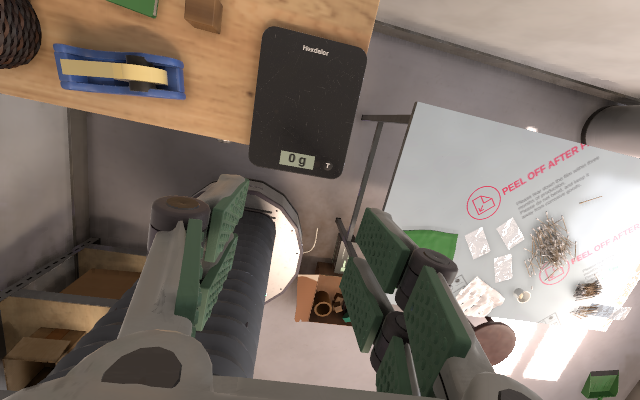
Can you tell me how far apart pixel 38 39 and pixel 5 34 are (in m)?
0.054

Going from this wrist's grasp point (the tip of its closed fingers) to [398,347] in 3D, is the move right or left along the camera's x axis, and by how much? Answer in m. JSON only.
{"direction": "right", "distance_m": 0.037}

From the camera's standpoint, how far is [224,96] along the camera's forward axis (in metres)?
0.442

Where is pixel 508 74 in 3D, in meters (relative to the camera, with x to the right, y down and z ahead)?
(0.906, -0.603, 1.273)

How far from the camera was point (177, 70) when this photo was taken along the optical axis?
0.405m

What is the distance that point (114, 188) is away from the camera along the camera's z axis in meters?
1.264

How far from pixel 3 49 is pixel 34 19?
6.8 cm

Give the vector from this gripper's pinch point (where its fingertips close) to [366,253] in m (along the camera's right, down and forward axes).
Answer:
(0.032, 0.001, 0.000)

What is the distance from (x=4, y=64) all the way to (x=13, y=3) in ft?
0.276

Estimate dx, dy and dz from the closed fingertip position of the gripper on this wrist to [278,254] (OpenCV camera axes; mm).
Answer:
(-172, 215, 1037)

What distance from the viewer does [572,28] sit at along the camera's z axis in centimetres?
81.2

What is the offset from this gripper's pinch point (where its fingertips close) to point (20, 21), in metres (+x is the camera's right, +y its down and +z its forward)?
(-0.393, -0.265, 0.230)

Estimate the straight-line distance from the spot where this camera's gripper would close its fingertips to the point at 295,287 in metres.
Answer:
1.484

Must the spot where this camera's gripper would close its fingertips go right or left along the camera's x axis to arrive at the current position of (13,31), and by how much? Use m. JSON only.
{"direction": "left", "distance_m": 0.391}

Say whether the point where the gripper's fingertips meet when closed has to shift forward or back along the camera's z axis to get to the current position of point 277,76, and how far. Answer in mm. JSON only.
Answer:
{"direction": "forward", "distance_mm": 297}

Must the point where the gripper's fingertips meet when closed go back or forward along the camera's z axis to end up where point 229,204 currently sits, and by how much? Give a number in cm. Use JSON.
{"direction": "back", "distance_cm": 3.3}

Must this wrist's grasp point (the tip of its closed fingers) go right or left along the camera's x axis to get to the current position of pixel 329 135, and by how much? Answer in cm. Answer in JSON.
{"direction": "right", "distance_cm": 2.7}

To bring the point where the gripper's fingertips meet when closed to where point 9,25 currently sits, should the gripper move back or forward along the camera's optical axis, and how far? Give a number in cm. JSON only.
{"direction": "forward", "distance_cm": 21.5}

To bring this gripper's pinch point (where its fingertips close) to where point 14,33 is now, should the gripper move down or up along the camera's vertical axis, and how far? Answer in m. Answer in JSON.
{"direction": "up", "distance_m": 0.244}

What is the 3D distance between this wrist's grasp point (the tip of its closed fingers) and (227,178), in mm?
47
